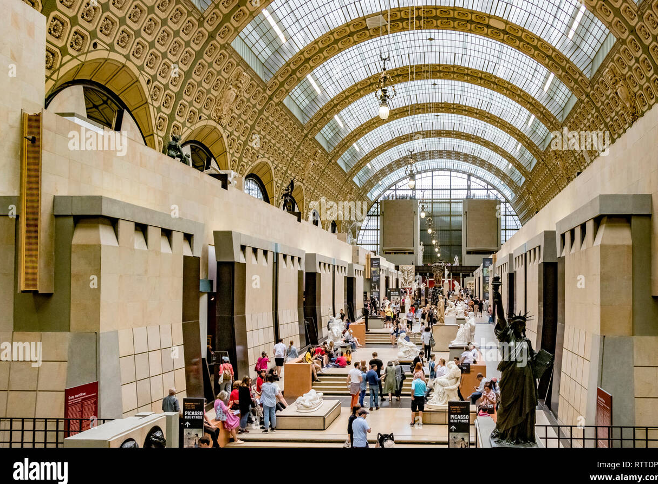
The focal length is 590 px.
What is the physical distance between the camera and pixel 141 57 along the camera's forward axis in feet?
71.3

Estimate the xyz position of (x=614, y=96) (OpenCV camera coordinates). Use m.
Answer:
(13.95, -7.12, 28.66)

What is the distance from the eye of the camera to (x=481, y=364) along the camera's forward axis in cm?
1893

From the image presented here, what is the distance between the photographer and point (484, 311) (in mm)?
50698

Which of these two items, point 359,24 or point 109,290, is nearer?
point 109,290

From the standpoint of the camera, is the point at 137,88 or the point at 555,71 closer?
the point at 137,88

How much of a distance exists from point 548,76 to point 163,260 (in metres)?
31.9

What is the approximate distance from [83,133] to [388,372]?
1046 cm

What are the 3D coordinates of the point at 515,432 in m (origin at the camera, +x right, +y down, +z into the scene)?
(2.95, 3.00, 9.33)

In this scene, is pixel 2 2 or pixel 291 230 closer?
pixel 2 2

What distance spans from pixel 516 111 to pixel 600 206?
134 feet

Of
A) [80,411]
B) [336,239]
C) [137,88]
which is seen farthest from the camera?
[336,239]

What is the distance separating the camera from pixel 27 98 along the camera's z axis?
37.1 feet

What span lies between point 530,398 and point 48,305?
833 cm

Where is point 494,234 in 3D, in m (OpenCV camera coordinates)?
(21.86, -1.04, 77.86)

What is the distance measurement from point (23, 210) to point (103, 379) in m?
3.24

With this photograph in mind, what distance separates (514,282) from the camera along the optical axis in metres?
28.2

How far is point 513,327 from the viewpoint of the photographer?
9.80m

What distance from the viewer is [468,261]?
260 feet

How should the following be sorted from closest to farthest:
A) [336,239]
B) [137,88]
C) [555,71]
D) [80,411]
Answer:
[80,411], [137,88], [555,71], [336,239]

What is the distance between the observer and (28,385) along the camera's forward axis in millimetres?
10288

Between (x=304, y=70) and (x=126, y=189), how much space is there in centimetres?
2377

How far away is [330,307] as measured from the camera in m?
33.6
